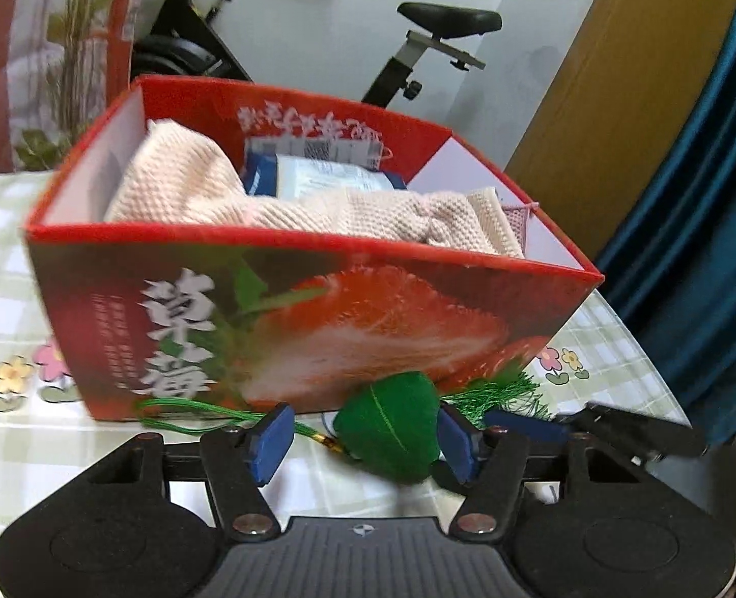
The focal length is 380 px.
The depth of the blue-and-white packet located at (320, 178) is 0.253 m.
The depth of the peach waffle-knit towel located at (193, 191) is 0.171 m.
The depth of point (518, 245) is 0.267 m.
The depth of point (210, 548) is 0.047 m.
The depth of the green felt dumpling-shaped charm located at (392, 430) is 0.177 m.
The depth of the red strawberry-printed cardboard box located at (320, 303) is 0.151 m.
